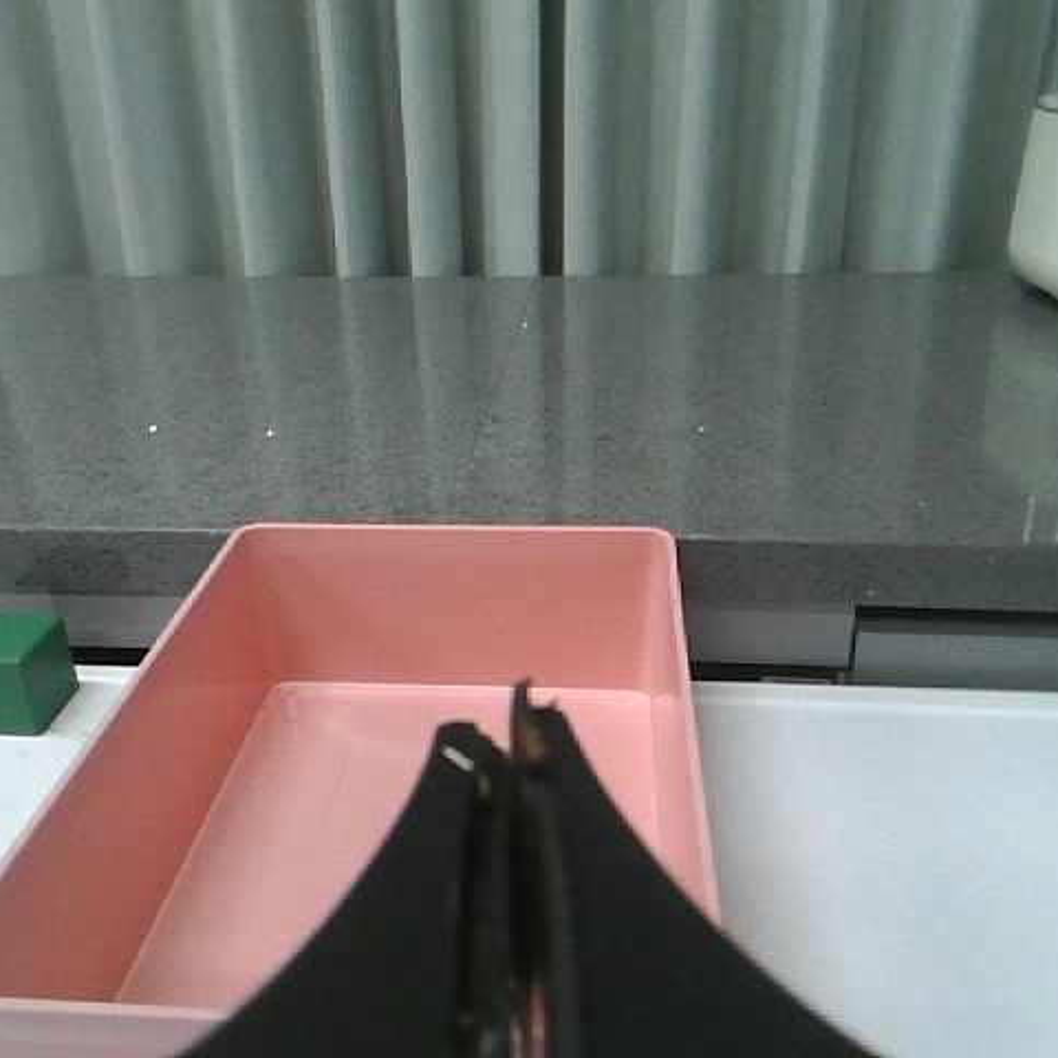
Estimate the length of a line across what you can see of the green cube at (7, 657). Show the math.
True span ≈ 6.6 cm
Opposite edges: (7, 613), (7, 732)
Span in pixels = 732 − 613 = 119 px
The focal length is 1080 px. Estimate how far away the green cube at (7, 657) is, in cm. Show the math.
Depth = focal length × true span / span in pixels = 1080 × 6.6 / 119 = 59.9 cm
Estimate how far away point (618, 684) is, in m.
0.614
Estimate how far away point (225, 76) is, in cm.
113.2
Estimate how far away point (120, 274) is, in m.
1.263
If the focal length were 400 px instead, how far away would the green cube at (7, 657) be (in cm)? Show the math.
Depth = focal length × true span / span in pixels = 400 × 6.6 / 119 = 22.2 cm
